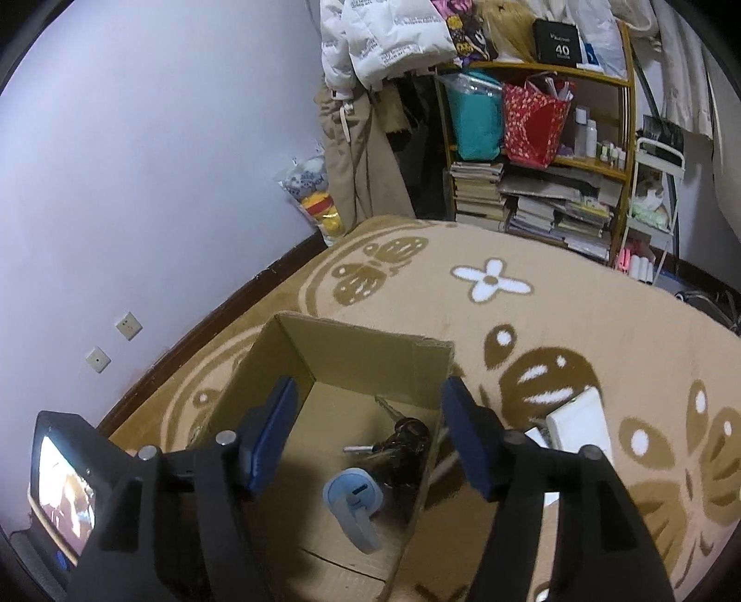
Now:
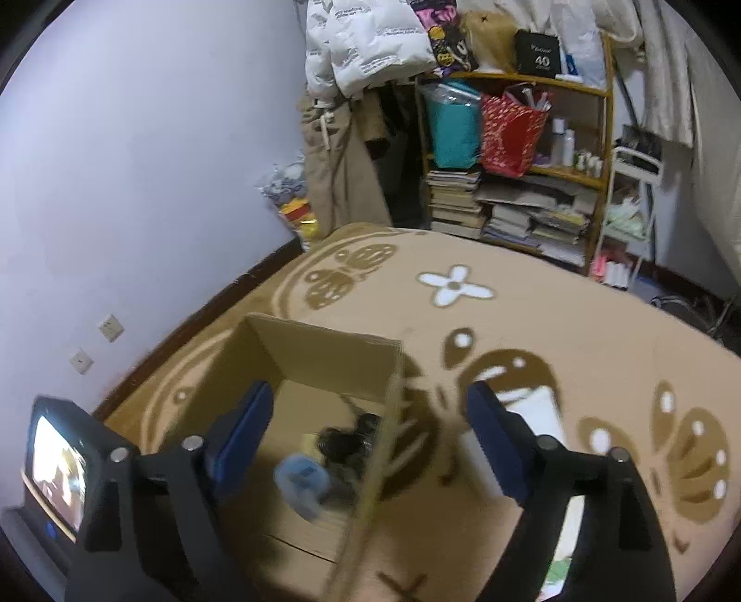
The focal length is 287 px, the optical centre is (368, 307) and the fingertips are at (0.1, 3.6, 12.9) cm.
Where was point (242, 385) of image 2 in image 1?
[270, 384]
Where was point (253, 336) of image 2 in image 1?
[283, 336]
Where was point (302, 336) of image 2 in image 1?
[337, 336]
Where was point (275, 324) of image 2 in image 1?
[308, 323]
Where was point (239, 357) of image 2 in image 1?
[268, 357]
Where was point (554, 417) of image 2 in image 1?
[602, 419]
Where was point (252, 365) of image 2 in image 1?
[281, 366]
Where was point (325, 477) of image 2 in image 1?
[377, 492]
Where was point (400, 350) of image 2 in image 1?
[453, 352]
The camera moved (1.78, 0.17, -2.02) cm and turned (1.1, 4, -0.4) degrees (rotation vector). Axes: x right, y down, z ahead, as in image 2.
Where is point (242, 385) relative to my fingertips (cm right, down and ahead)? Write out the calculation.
Match in image 1: (270, 384)
Lens distortion: too large to triangulate
Estimated depth: about 23.6 cm
Right of the camera: about -11.5 cm
Down from the camera: about 7.1 cm
From the fingertips = (right, down, depth) - fingertips = (-11.5, 7.1, 23.6) - (0.1, 3.6, 12.9) = (-11.6, 3.5, 10.7) cm
Is that point where the fingertips would close? no
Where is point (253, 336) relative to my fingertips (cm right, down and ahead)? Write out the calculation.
Match in image 1: (283, 336)
Lens distortion: small
With the camera's turn undone = (283, 336) rotated by (-1.1, -4, 0.4) degrees = (260, 342)
Shift in x = 260 - 253 = 7 px, too small to triangulate
Estimated depth: about 24.5 cm
Right of the camera: about -10.5 cm
Down from the camera: about 2.7 cm
From the fingertips = (right, down, depth) - fingertips = (-10.5, 2.7, 24.5) - (0.1, 3.6, 12.9) = (-10.6, -0.9, 11.6) cm
Is that point where the fingertips would close? no
